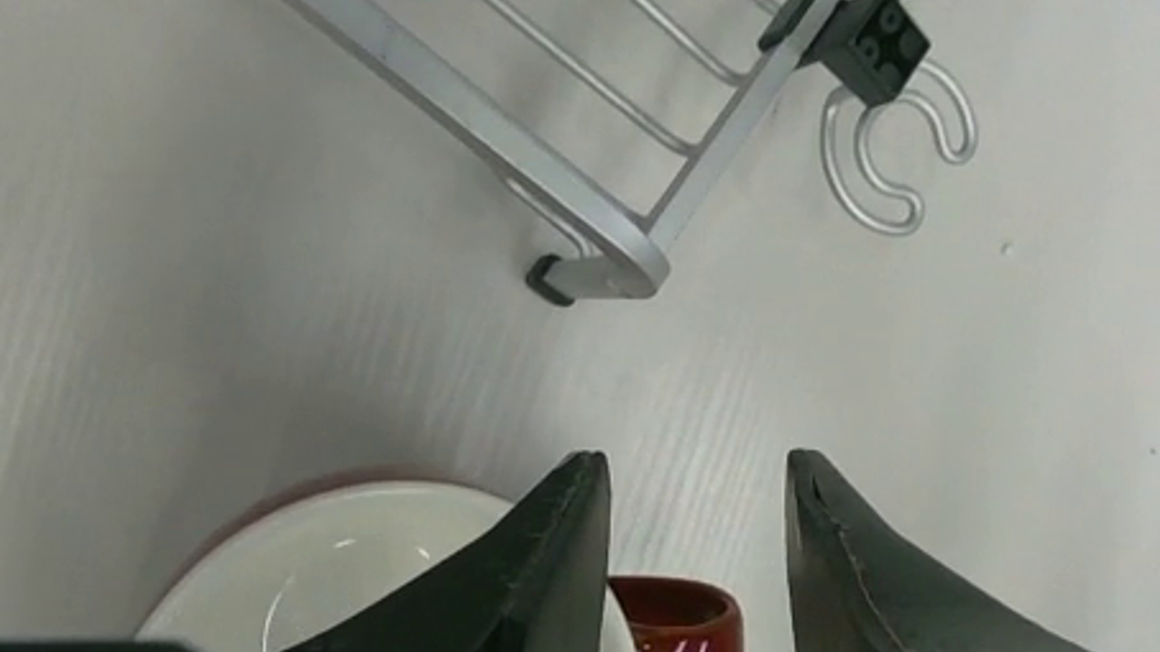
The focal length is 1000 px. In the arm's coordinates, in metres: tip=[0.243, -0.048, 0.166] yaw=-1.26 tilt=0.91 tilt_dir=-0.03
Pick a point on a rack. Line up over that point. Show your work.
Rack: pixel (609, 241)
Going straight down, the gripper lands at: (493, 398)
Error right in the image ~ 0.004 m
Error up in the image ~ 0.039 m
Image right, in the arm's axes = (cos(yaw), sin(yaw)) = (cos(-1.26), sin(-1.26)) = (0.306, -0.952)
Image up, in the arm's axes = (-sin(yaw), cos(yaw)) = (0.952, 0.306)
Move = error right * image right + error up * image up = 0.004 * (0.306, -0.952) + 0.039 * (0.952, 0.306) = (0.038, 0.008) m
New position = tip + move = (0.243, -0.048) + (0.038, 0.008) = (0.281, -0.040) m
Distance to move = sqrt(0.038**2 + 0.008**2) = 0.039 m
Lined up already (within 0.02 m)? 0.039 >= 0.02, so no
